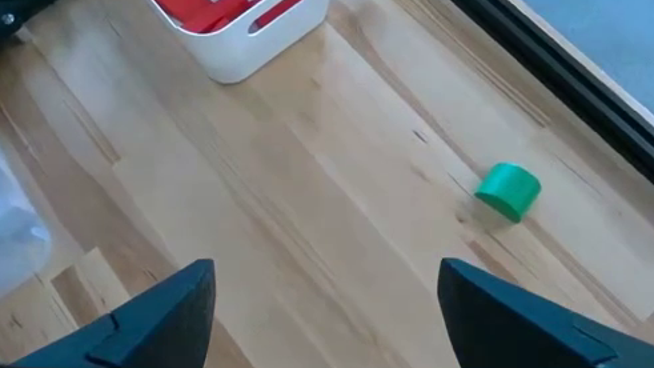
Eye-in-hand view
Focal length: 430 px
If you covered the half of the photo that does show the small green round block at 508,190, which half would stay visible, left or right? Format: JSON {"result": "left"}
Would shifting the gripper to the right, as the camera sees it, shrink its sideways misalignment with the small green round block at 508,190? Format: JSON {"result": "yes"}
